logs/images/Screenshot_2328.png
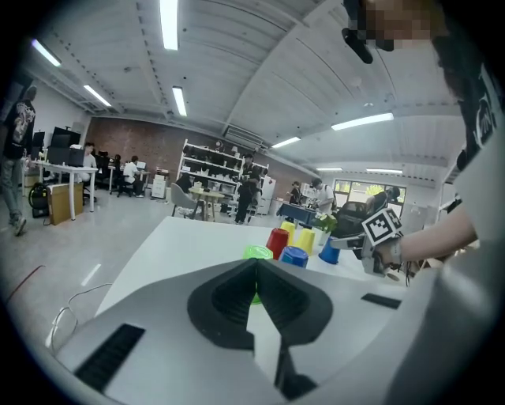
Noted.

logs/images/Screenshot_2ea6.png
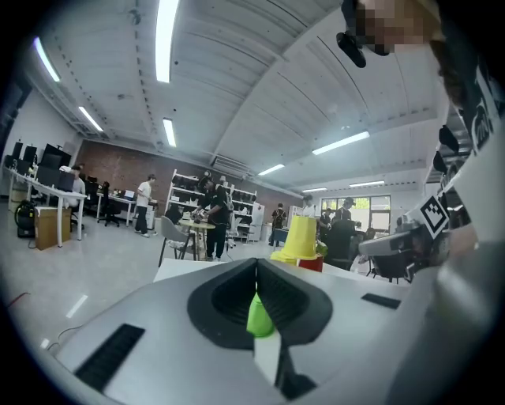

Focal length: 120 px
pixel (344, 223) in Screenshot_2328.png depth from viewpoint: 118cm
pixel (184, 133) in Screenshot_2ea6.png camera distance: 276cm
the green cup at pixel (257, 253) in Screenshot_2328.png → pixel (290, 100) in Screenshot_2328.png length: 288cm
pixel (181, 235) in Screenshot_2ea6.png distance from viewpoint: 131cm
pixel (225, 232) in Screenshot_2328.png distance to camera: 42cm
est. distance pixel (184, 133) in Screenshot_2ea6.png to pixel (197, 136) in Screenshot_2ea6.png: 39cm
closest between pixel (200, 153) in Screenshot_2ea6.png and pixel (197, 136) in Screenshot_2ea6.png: pixel (197, 136) in Screenshot_2ea6.png
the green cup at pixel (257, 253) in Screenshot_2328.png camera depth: 18cm
